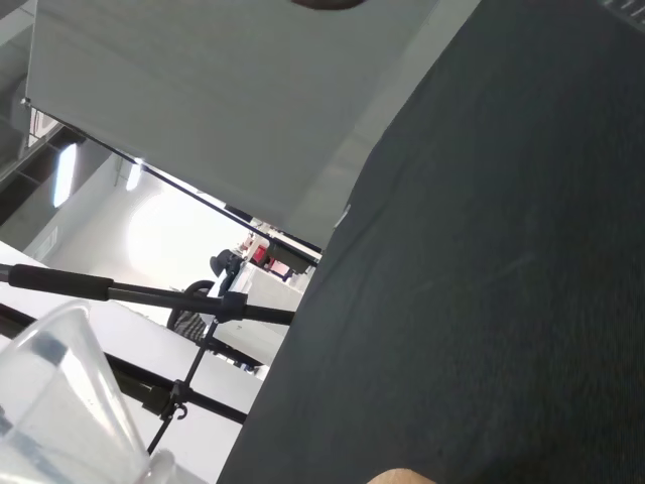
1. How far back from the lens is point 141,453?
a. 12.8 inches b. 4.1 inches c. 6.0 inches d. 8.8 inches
c
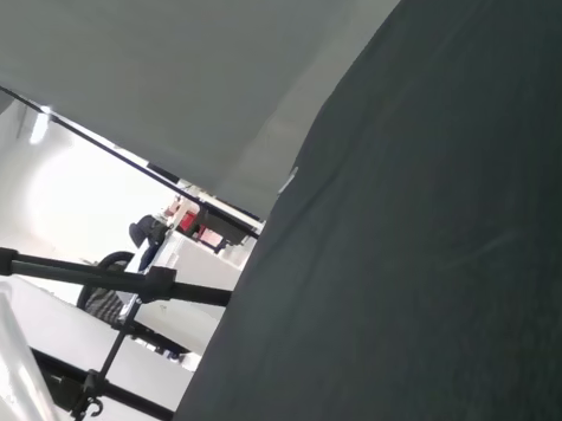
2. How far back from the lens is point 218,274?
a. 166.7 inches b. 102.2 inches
b
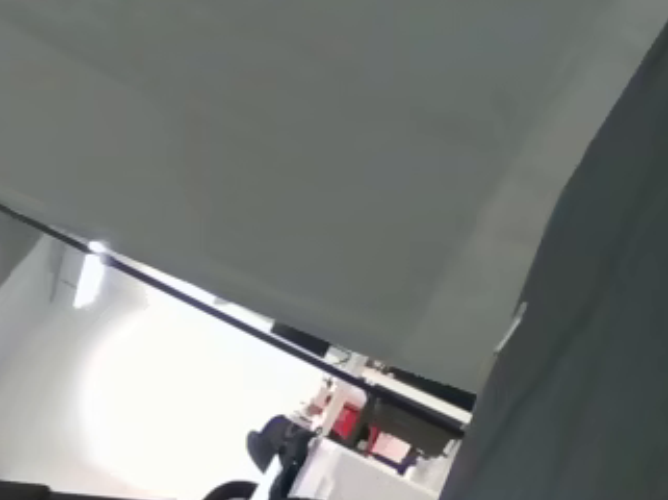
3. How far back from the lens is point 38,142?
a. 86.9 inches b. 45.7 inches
a
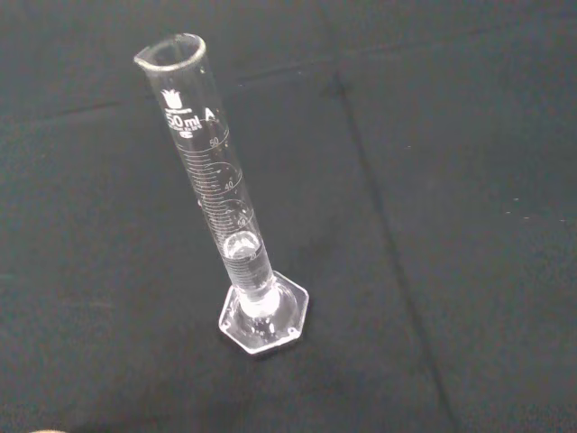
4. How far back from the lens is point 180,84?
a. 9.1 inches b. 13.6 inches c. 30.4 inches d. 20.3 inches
a
